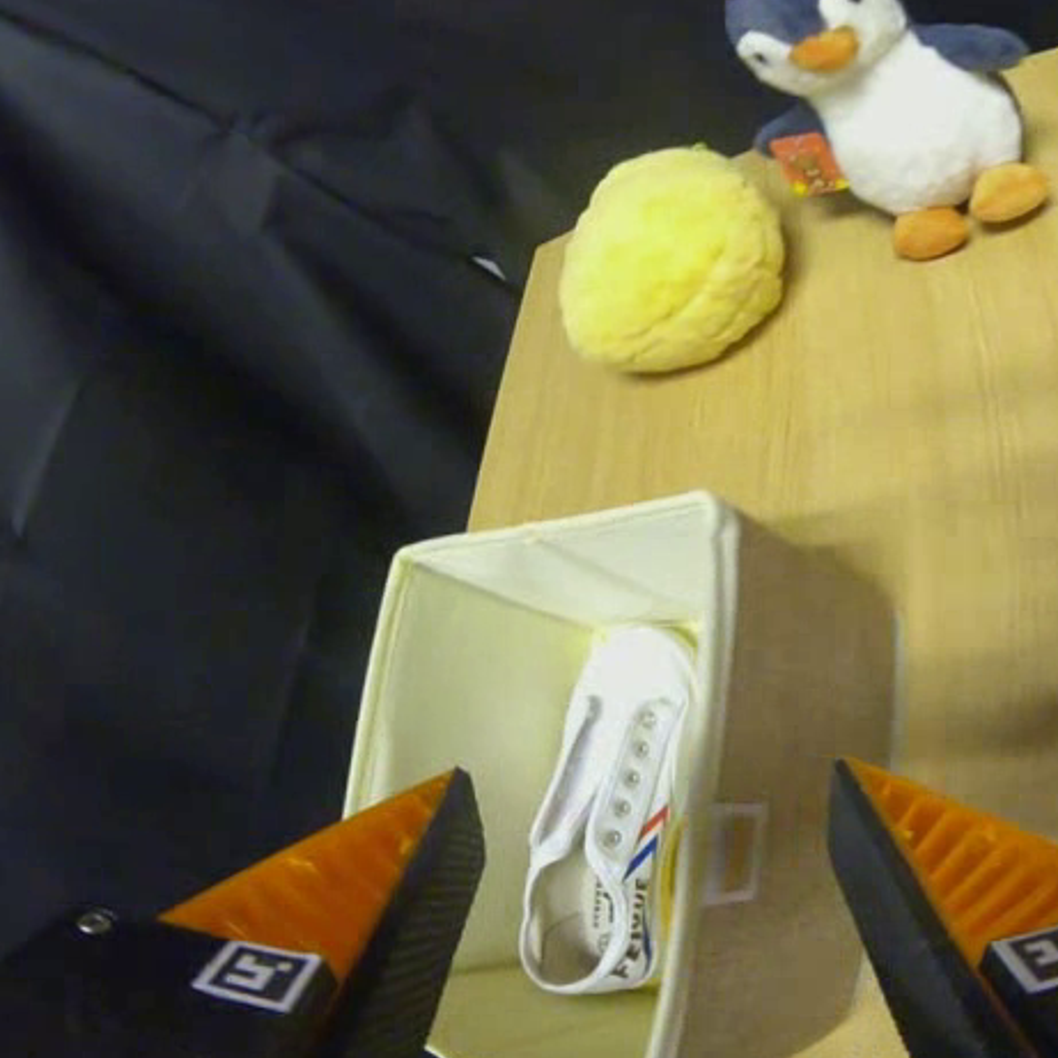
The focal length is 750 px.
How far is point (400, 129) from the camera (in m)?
0.815
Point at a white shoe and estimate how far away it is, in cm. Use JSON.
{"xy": [609, 804], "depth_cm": 33.5}
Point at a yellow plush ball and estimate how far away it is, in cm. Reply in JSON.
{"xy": [671, 253], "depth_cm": 44.6}
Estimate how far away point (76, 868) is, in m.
0.565
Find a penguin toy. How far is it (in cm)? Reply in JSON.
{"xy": [905, 104], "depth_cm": 36.7}
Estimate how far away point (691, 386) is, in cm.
52.7
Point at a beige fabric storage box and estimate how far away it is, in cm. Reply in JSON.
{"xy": [496, 602], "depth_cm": 38.9}
